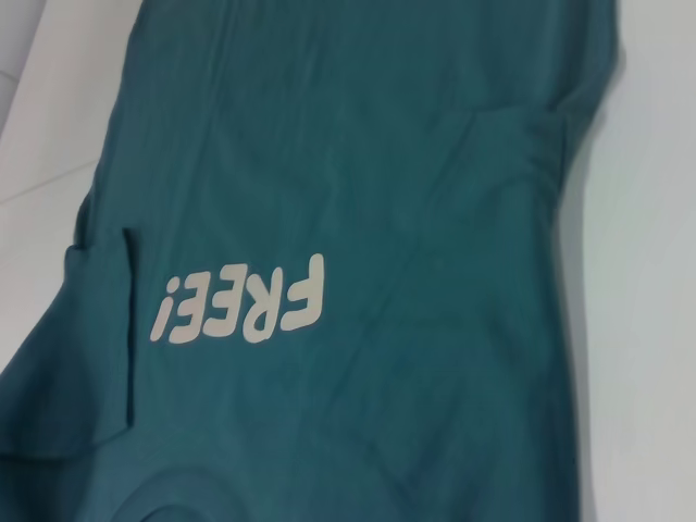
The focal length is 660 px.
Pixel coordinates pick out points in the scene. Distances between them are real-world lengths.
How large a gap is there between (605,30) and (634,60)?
0.027 m

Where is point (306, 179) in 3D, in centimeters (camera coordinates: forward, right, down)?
(46.0, -3.3, -5.9)

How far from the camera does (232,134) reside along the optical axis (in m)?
0.545

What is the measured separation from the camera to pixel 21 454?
54.0cm

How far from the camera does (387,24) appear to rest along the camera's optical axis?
18.27 inches

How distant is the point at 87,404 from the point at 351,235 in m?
0.277

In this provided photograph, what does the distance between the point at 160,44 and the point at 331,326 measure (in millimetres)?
451

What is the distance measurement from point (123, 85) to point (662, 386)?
0.637 m

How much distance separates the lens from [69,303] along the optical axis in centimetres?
60.4

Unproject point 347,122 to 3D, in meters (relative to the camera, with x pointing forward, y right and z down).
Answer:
(0.454, -0.004, -0.098)

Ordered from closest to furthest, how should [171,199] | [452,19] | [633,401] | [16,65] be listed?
[633,401]
[452,19]
[171,199]
[16,65]

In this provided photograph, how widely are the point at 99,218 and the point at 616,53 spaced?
19.32 inches

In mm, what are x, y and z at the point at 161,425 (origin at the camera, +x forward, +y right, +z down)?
(465, -135, 113)

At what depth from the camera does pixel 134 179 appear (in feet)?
2.058

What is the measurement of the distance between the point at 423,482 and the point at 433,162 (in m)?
0.179

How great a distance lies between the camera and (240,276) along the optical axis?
18.44 inches

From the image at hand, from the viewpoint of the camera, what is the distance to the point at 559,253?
0.317 metres

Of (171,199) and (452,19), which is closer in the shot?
(452,19)

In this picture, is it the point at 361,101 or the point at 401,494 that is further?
the point at 361,101

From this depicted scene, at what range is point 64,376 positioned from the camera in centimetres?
56.6

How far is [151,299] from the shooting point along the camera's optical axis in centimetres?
53.2

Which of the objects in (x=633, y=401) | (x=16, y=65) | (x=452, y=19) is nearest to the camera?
(x=633, y=401)

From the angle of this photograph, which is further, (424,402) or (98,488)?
(98,488)
